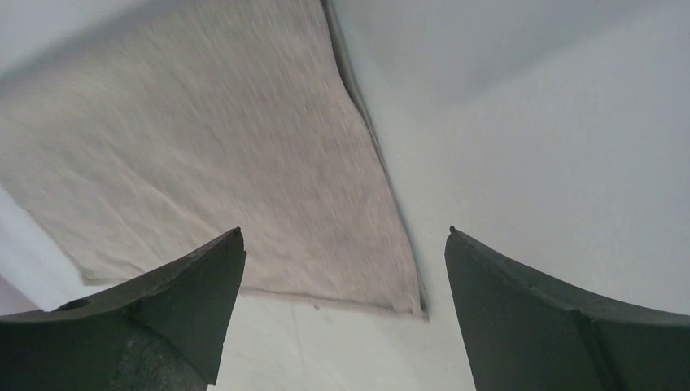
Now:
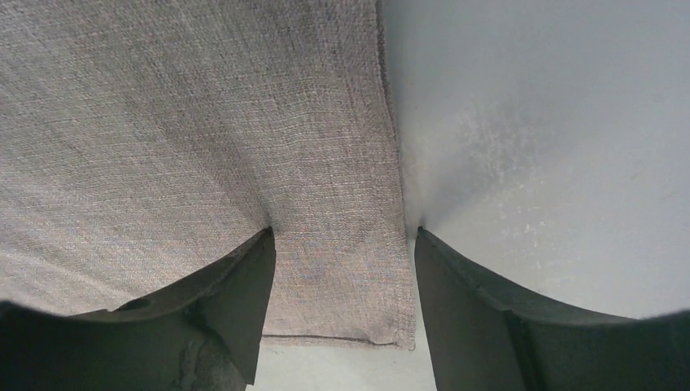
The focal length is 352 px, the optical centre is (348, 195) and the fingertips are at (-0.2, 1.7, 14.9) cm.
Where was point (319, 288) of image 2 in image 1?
[349, 250]
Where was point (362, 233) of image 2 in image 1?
[365, 197]
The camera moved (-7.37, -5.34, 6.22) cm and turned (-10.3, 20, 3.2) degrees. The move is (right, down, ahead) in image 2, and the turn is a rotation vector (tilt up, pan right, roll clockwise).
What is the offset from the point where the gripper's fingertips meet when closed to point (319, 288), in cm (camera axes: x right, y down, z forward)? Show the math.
Match in image 1: (349, 250)
Lens distortion: small
Corrected for the turn = (349, 250) rotated by (10.3, -20, -3.2) degrees = (223, 190)
Shift in y = 190 - 288 = -98 px
Pixels from centre = 190 - 195 = -5 px
Depth = (focal length × move down - pixels from centre × move ahead) / shift = (352 × (-5.34) - (-5) × 6.22) / (-98) = (-1879.68 - (-31.1)) / (-98) = -1848.58 / (-98) = 18.9 cm
Right of the camera = (x - centre x) × depth / focal length = (319 - 348) × 18.9 / 352 = -1.6 cm
Down from the camera = (y - centre y) × depth / focal length = (288 - 195) × 18.9 / 352 = 5.0 cm
From the fingertips = (right, down, depth) - fingertips = (-1.6, 5.0, 18.9) - (-0.2, 1.7, 14.9) = (-1.4, 3.3, 4.0) cm
If I closed now, would that point be between the fingertips? no
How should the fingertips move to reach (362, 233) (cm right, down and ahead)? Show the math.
Match in image 1: (365, 197)
Lens distortion: small
Corrected for the turn = (365, 197) rotated by (10.3, -20, -3.2) degrees = (236, 134)
Shift in x = 236 - 362 = -126 px
Pixels from centre = 236 - 348 = -112 px
Depth = (focal length × move right - pixels from centre × move ahead) / shift = (352 × (-7.37) - (-112) × 6.22) / (-126) = (-2594.24 - (-696.64)) / (-126) = -1897.6 / (-126) = 15.1 cm
Right of the camera = (x - centre x) × depth / focal length = (362 - 348) × 15.1 / 352 = 0.6 cm
Down from the camera = (y - centre y) × depth / focal length = (233 - 195) × 15.1 / 352 = 1.6 cm
From the fingertips = (right, down, depth) - fingertips = (0.6, 1.6, 15.1) - (-0.2, 1.7, 14.9) = (0.8, -0.1, 0.2) cm
If I closed now, would that point be between the fingertips? yes
